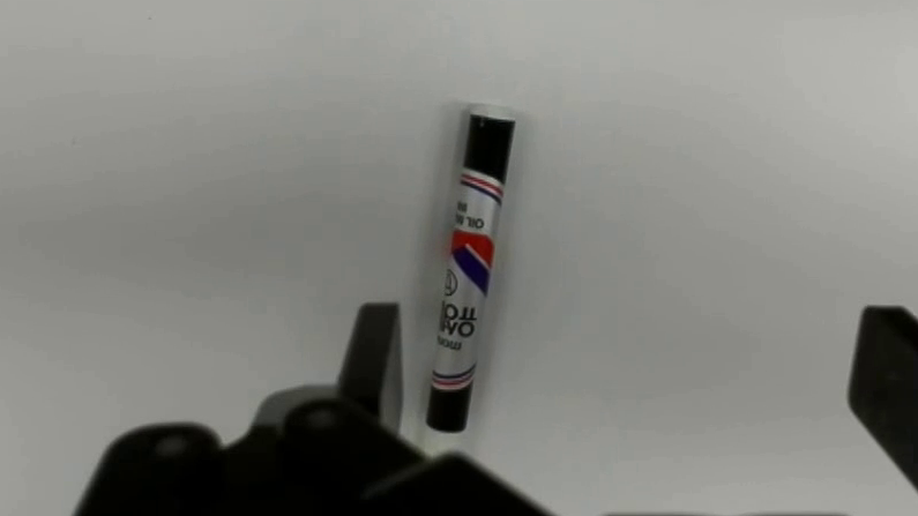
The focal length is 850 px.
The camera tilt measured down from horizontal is 74 deg.
